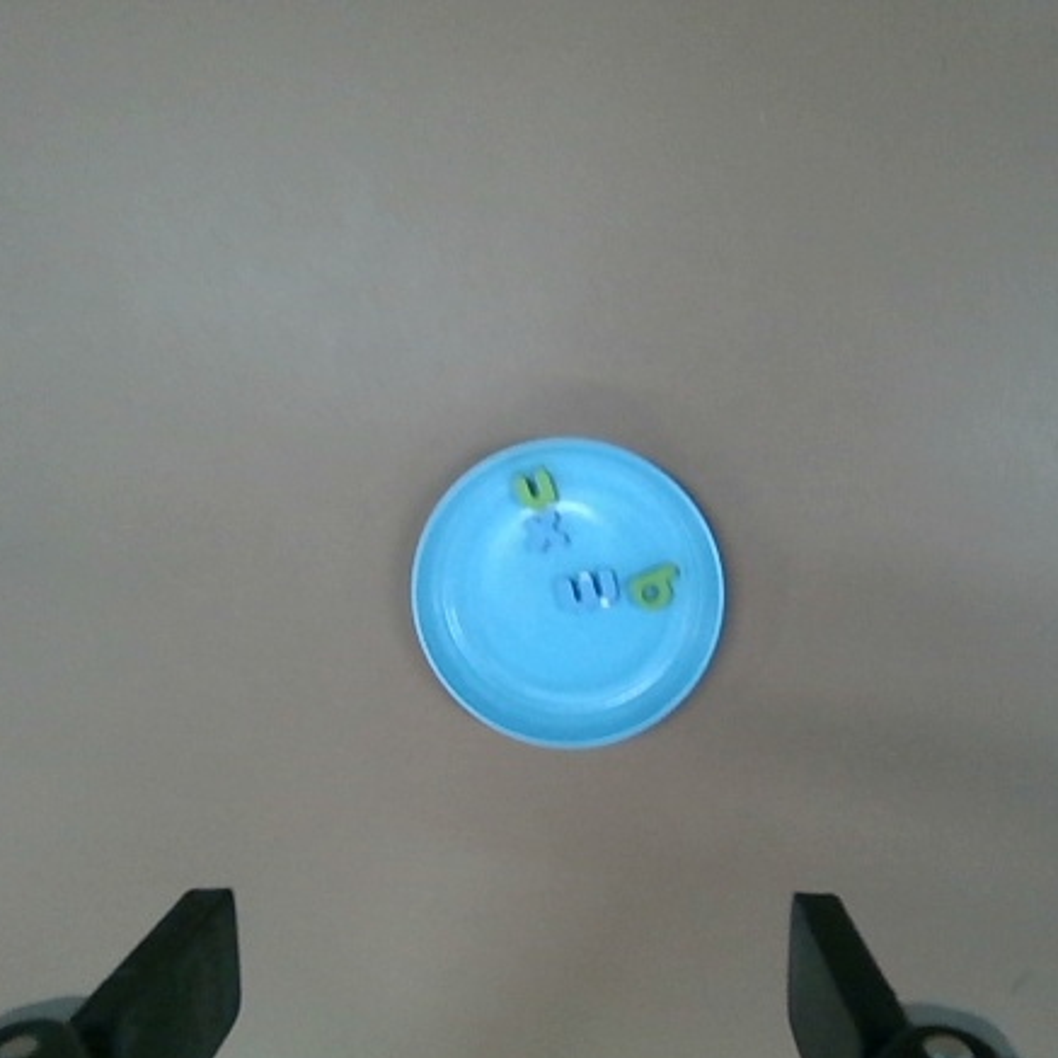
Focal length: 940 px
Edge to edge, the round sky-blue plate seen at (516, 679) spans 20.1 centimeters.
